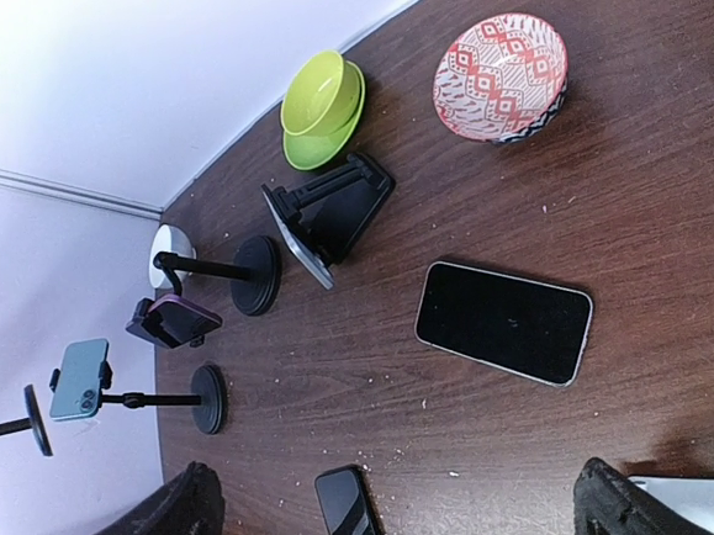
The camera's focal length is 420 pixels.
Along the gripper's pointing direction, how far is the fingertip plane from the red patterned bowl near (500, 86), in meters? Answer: Looks like 0.315 meters.
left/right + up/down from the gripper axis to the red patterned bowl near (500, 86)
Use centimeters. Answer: It's 9.6 centimeters to the right and 9.9 centimeters up in the gripper's frame.
